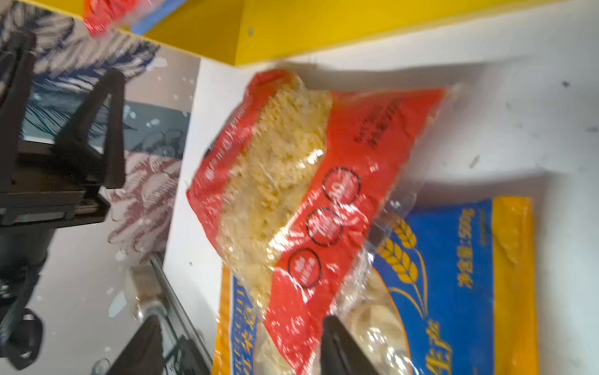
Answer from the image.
[request] Pixel x=1, y=39 is less than 900 mm from camera, true?
[reply] yes
[request] whats closer to the camera pixel x=427, y=35 or pixel x=161, y=302
[reply] pixel x=427, y=35
[request] Can you tell if pixel x=226, y=273 is closer to the camera than pixel x=134, y=161?
[reply] yes
[request] Give the depth of pixel x=255, y=359 relative to the camera. (Unit: mm) No need to be exact.
[reply] 262
[request] From the viewpoint of this shot, is pixel x=336, y=292 under 100 mm away?
[reply] no
[request] How far is pixel x=255, y=359 to pixel x=336, y=292 (mm)? No need to be exact.
[reply] 109
